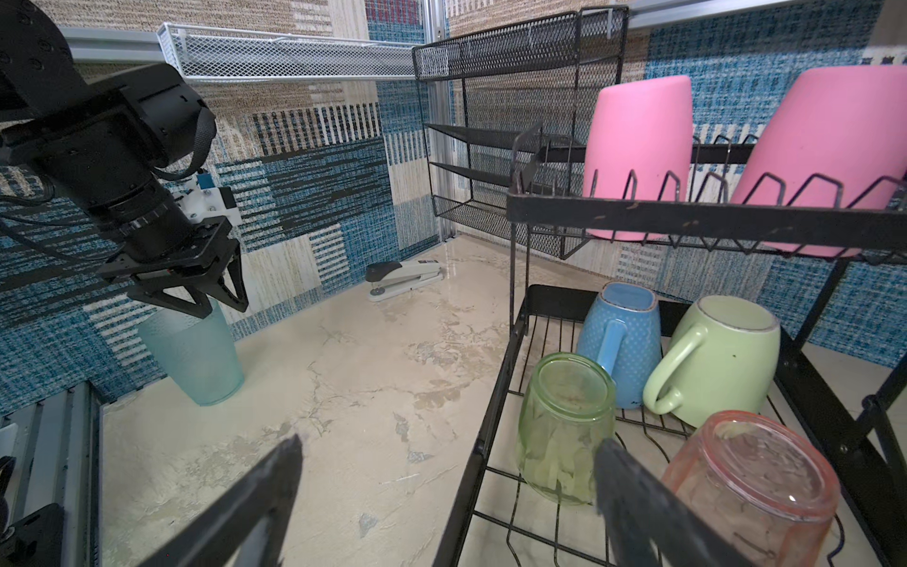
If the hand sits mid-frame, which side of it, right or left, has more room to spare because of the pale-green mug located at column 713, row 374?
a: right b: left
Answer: b: left
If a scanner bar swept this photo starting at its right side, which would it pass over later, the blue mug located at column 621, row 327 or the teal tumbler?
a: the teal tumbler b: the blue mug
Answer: a: the teal tumbler
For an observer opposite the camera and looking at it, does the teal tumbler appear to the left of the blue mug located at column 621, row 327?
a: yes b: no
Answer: b: no
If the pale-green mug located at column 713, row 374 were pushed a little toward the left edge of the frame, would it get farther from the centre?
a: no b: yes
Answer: a: no
